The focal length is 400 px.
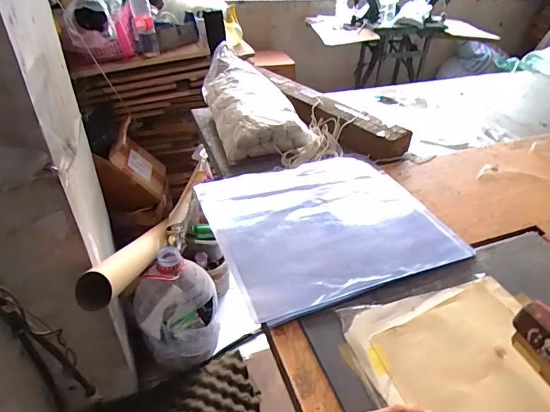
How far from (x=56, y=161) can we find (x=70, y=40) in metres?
0.782

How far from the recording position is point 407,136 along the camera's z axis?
72.1cm

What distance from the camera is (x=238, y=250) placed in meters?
0.524

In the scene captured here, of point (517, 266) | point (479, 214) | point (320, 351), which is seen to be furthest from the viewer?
point (479, 214)

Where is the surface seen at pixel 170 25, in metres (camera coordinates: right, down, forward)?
(-0.406, -0.705, 1.556)

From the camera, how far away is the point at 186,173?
1.825m

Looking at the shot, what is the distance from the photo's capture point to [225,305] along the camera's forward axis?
1590 mm

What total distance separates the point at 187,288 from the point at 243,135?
0.621m

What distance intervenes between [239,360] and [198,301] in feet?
0.831

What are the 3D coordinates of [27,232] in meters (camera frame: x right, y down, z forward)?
(-0.496, 0.053, 0.812)

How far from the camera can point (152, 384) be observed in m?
1.301

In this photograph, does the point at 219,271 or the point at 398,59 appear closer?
the point at 219,271

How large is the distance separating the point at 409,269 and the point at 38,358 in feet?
3.239

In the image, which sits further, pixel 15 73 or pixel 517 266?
pixel 15 73

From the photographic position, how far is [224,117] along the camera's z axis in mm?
769

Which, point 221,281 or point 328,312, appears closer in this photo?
point 328,312

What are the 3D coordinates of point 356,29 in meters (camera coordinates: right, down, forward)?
(0.510, -1.099, 2.444)

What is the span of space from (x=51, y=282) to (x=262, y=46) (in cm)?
218.4

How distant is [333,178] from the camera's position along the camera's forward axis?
66.6 cm

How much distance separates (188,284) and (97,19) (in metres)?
0.907

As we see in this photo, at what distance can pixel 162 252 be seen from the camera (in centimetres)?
112.8

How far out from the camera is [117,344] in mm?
1062

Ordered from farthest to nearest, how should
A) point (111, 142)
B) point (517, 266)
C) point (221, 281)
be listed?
point (221, 281) > point (111, 142) > point (517, 266)
